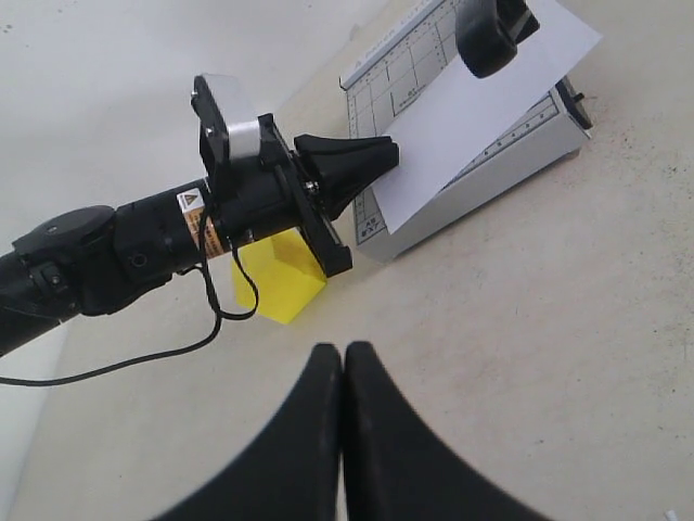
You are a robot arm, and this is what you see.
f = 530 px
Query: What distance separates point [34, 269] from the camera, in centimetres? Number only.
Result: 33.6
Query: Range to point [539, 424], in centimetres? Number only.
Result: 29.2
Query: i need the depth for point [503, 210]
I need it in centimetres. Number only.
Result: 37.5
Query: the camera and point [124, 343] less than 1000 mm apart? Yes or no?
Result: yes
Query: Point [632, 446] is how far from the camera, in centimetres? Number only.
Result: 25.3
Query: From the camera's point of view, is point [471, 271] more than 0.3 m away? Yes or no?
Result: yes
